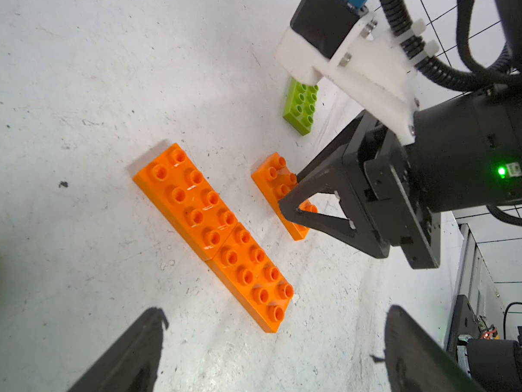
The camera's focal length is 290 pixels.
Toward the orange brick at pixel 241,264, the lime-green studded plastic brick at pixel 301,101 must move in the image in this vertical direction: down.
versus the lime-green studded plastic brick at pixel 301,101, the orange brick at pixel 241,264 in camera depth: closer
